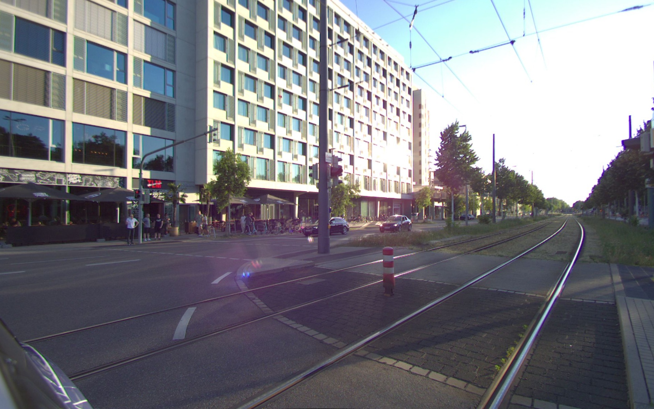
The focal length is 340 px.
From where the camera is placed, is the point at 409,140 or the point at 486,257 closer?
the point at 486,257

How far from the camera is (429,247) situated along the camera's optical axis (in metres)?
14.1

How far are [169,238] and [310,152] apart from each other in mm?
23828

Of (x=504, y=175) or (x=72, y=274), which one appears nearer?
(x=72, y=274)

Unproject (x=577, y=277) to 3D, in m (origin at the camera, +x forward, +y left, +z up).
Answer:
(7.65, -5.74, -1.62)

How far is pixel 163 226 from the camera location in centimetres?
2458

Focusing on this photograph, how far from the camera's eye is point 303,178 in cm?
4359

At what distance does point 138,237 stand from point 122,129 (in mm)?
9280

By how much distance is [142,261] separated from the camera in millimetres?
11524

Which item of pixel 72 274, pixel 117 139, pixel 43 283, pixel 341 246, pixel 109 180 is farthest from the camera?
pixel 117 139

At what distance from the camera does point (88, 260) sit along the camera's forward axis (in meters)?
12.2

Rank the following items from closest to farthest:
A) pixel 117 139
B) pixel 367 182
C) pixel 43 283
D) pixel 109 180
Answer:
pixel 43 283, pixel 109 180, pixel 367 182, pixel 117 139

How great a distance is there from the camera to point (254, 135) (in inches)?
1462

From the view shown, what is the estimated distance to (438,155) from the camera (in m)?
25.1

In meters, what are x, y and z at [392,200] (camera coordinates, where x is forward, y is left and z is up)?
(68.76, -14.19, 0.53)

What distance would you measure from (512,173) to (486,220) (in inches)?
442

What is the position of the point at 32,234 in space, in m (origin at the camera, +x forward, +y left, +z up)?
(18.69, 15.89, -1.66)

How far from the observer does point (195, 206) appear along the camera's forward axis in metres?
32.8

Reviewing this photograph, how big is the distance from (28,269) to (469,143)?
2483 centimetres

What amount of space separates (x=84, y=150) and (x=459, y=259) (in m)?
83.3

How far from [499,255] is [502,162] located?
3387 centimetres

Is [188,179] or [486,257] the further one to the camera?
[188,179]

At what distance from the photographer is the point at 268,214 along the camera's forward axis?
41197 millimetres
